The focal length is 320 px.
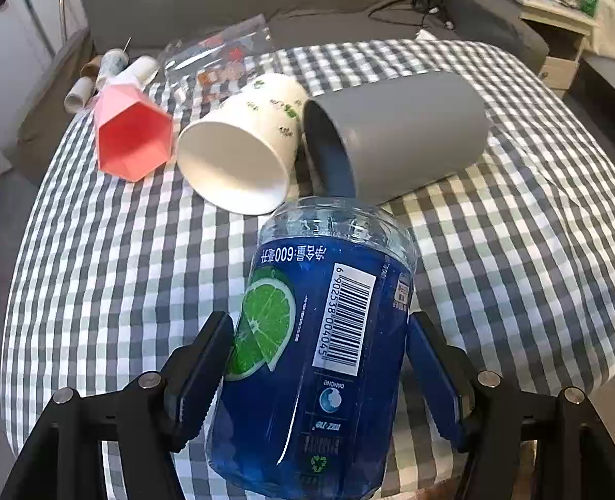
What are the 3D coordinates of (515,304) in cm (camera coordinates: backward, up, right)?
(-15.5, -3.3, 12.1)

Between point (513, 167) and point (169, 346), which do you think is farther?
point (513, 167)

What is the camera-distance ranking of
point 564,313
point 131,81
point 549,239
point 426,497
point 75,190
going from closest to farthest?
1. point 426,497
2. point 564,313
3. point 549,239
4. point 75,190
5. point 131,81

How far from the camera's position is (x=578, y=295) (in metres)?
0.146

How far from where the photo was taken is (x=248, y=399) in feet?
0.289

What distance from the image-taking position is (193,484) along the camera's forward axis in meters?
0.125

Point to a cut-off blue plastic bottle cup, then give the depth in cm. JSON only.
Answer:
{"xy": [315, 346], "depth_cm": 9.2}

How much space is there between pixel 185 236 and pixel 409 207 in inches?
5.74

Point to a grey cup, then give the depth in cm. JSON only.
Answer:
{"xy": [403, 134], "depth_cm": 14.7}

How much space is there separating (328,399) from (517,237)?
16.6 cm

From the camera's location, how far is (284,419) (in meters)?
0.082

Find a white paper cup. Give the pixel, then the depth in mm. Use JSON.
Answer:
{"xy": [247, 150], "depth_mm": 162}

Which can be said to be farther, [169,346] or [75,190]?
[75,190]

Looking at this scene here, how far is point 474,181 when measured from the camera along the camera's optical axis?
0.199m

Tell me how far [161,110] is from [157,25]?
2.959ft

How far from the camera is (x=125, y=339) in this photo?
0.166 metres

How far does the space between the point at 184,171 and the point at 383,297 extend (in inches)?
5.74

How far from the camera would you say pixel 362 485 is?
0.079 m

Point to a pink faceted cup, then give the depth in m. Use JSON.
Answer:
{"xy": [131, 130], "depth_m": 0.202}

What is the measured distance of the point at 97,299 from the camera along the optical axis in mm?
180

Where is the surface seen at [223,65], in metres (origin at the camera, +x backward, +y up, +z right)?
(-0.224, 0.150, -0.071)
